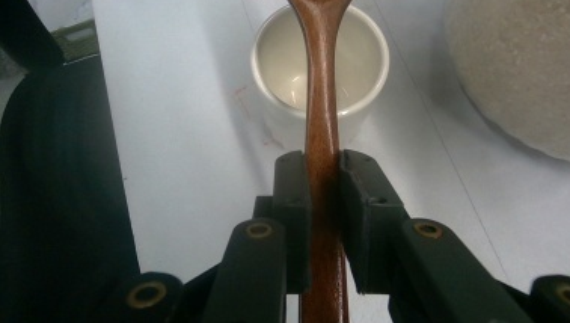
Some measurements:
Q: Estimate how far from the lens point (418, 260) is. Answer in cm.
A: Close to 6.2 centimetres.
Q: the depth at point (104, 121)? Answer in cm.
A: 30.6 centimetres from the camera.
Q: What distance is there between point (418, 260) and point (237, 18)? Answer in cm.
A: Just about 22.1 centimetres.
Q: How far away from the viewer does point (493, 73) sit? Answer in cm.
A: About 16.2 centimetres.
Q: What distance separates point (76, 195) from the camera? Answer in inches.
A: Roughly 11.5 inches from the viewpoint.
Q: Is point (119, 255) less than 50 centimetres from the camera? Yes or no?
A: Yes
